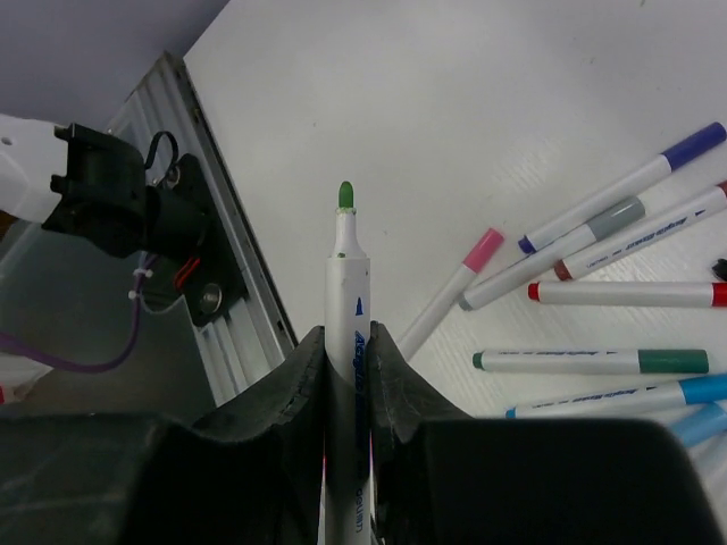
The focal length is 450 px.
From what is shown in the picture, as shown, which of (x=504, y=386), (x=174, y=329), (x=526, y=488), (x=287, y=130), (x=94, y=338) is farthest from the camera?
(x=94, y=338)

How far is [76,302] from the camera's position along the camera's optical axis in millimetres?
576

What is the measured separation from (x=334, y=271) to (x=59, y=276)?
648mm

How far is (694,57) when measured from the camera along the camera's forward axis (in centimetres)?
25.7

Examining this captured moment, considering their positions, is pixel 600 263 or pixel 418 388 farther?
pixel 600 263

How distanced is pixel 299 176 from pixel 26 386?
48.0 cm

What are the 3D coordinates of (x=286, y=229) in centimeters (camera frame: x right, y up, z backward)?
(-7.0, 4.1, -40.2)

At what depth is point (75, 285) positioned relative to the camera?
0.59 m

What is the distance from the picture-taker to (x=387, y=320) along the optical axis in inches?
12.96

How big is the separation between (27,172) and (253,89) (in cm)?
23.7

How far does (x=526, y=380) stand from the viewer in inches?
10.62

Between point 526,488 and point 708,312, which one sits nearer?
point 526,488

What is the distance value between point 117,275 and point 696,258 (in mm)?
562

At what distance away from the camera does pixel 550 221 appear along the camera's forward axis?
0.28 m

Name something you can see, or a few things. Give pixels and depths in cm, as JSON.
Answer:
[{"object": "uncapped white pen", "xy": [348, 284], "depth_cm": 11.7}, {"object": "purple cap", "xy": [692, 144], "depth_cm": 24.4}, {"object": "pink cap", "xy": [483, 249], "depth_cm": 29.5}]

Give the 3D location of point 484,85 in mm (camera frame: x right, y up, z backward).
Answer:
(87, 139, -326)

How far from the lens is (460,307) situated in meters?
0.30

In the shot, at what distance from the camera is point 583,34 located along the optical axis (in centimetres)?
29.5
